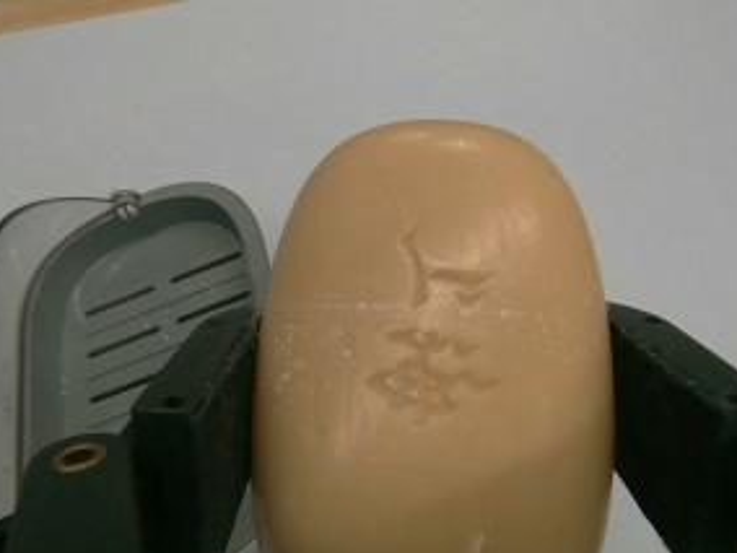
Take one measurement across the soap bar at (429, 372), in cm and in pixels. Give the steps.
Physical size ≈ 5.3 cm
Opposite edges: (258, 372), (611, 372)
Size in the image = 611 − 258 = 353 px
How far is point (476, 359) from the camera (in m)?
0.077
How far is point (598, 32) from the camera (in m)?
0.351
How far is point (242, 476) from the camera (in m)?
0.083
